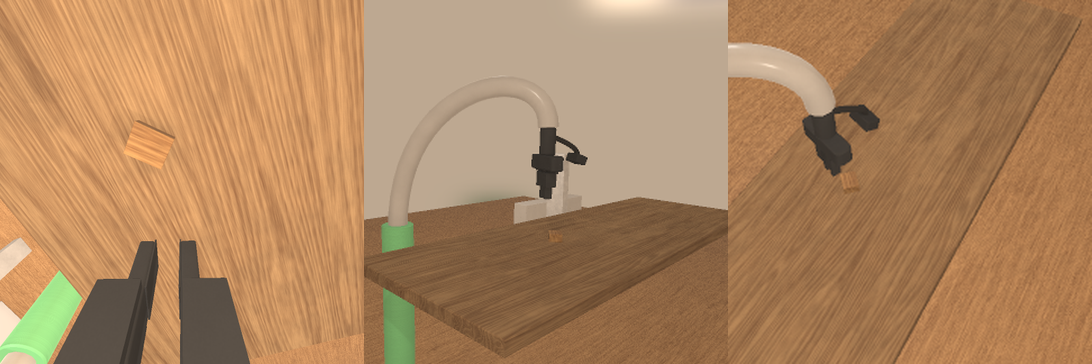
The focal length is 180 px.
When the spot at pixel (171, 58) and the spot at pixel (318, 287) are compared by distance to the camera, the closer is the spot at pixel (171, 58).
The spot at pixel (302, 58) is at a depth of 7.5 inches.
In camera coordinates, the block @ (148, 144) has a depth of 7.8 inches.
